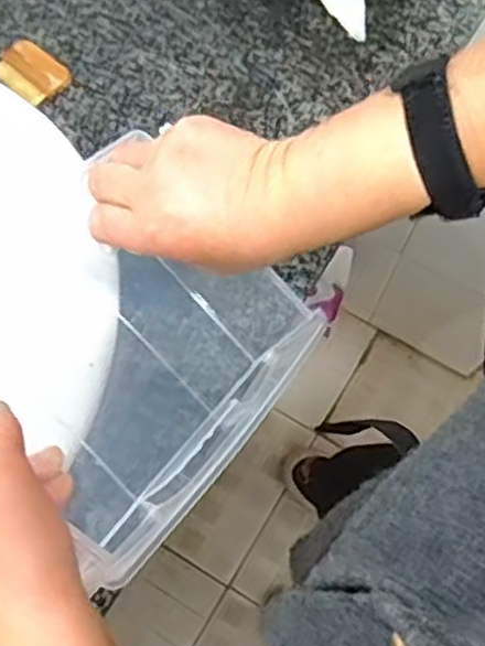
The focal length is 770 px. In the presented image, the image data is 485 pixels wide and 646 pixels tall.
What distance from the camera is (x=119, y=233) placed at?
1.383ft

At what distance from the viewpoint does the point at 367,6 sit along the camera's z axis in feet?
2.258

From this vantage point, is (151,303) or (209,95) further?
(209,95)

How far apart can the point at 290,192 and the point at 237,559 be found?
3.242ft

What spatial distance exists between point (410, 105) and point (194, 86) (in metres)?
0.336

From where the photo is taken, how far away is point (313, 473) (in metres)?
1.254

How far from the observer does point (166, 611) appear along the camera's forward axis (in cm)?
122.9

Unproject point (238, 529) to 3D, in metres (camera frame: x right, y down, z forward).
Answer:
(-0.006, 0.350, 1.279)

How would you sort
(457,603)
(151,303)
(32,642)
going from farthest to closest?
(151,303) > (32,642) > (457,603)

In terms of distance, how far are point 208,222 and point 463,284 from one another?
87.5 cm

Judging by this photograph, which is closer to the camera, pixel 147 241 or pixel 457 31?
pixel 147 241

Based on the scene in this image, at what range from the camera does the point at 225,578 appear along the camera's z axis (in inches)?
49.07

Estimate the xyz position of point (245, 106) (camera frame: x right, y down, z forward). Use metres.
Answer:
(0.002, -0.179, 0.656)

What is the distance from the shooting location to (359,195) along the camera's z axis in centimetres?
37.2

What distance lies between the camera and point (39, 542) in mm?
288

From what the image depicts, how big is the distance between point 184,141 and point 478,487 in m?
0.243

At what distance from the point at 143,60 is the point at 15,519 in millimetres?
484

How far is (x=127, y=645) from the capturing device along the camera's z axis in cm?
121.0

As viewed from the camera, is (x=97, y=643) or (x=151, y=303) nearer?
(x=97, y=643)

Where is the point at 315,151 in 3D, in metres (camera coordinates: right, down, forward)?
(0.036, -0.083, 0.383)

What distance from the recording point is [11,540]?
0.930 feet

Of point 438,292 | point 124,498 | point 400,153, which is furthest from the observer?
point 438,292

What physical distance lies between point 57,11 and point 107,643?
0.568 metres
